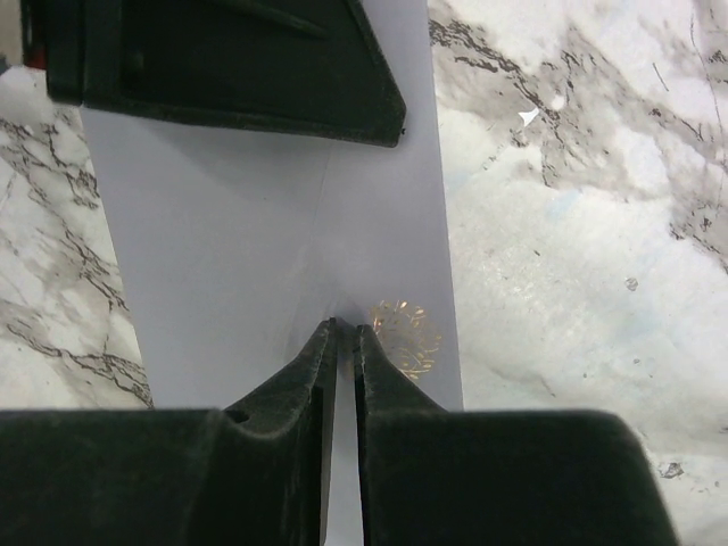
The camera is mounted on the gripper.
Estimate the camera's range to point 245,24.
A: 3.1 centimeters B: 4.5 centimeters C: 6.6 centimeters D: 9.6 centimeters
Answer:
D: 9.6 centimeters
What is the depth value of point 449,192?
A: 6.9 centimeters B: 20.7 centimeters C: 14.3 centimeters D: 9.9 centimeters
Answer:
C: 14.3 centimeters
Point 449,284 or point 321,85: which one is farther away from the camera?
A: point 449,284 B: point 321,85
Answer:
A: point 449,284
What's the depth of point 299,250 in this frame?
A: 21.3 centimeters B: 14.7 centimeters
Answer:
B: 14.7 centimeters
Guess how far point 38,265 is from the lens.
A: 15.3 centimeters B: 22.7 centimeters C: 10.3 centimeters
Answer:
A: 15.3 centimeters
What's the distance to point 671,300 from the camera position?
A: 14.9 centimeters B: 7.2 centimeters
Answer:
A: 14.9 centimeters
